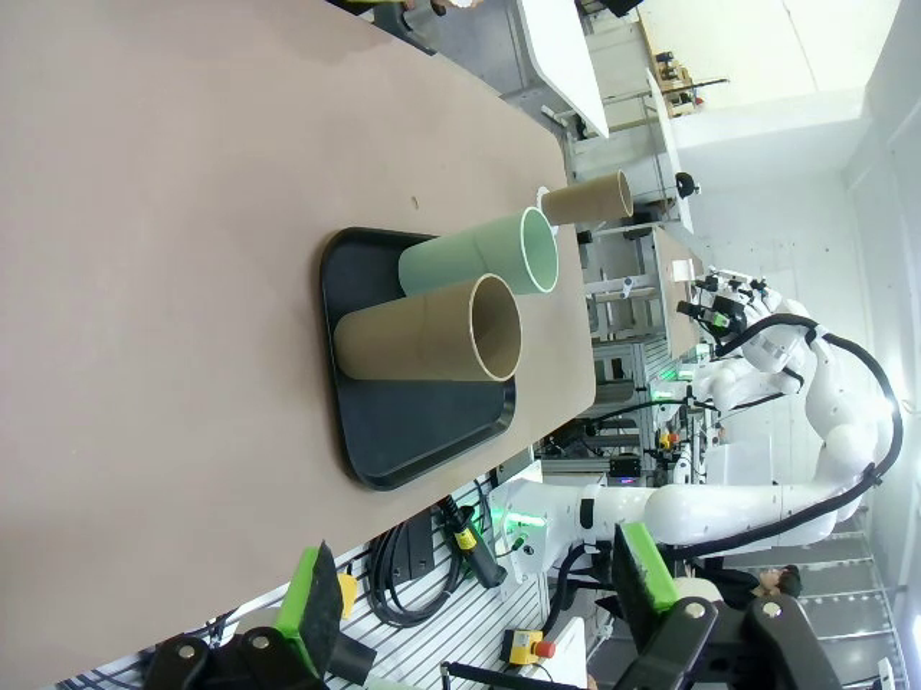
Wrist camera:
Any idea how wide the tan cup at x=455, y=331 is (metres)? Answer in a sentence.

The physical width of the tan cup at x=455, y=331 comes out to 0.072 metres.

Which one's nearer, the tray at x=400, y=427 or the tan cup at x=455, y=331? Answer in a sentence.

Between the tray at x=400, y=427 and the tan cup at x=455, y=331, the lens is nearest to the tan cup.

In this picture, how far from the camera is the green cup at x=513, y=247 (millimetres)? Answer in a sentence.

The green cup at x=513, y=247 has a depth from the camera of 477 millimetres.

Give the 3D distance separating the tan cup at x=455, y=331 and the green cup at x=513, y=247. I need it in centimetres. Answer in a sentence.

The distance from the tan cup at x=455, y=331 to the green cup at x=513, y=247 is 13.2 centimetres.

